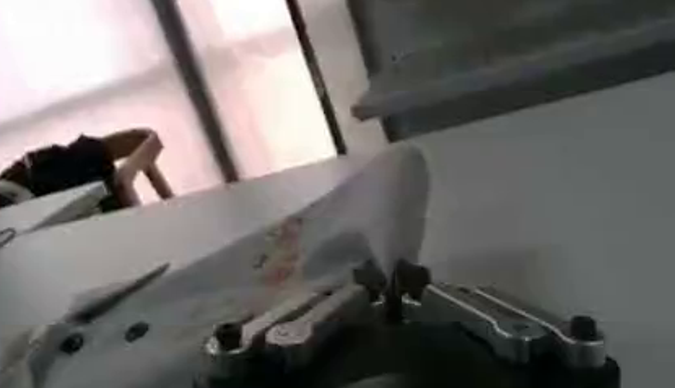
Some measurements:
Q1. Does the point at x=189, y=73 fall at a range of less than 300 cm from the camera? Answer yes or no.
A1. Yes.

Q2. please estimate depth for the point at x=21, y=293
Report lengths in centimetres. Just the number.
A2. 54.6

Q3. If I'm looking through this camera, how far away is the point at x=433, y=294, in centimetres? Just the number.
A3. 18.2

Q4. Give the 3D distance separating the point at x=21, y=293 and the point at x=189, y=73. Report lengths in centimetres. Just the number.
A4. 142.1

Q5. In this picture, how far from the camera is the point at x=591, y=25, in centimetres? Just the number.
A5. 106.7

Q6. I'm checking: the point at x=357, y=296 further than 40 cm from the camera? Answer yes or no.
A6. No.

